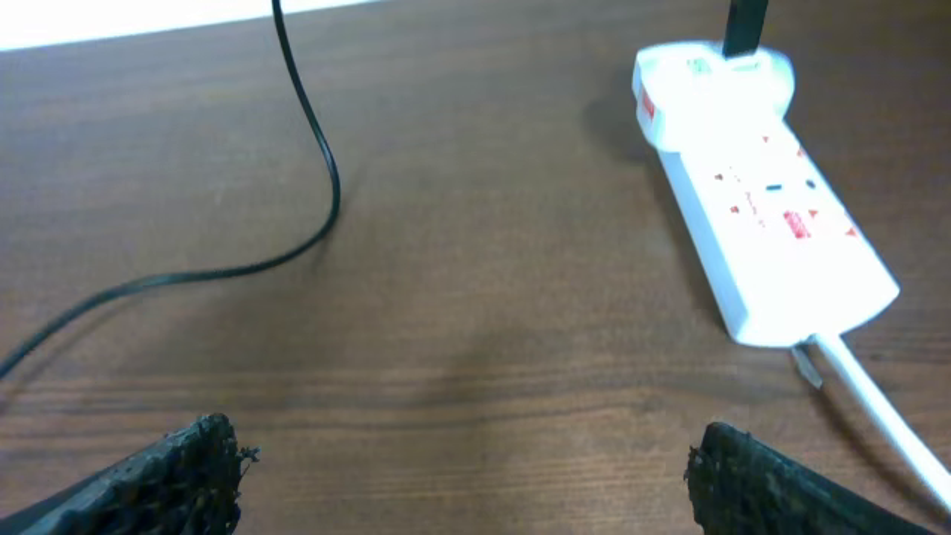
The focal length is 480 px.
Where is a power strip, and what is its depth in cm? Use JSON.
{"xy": [800, 280], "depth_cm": 19.8}
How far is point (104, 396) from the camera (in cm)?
22.8
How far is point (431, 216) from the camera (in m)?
0.278
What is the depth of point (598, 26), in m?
0.392
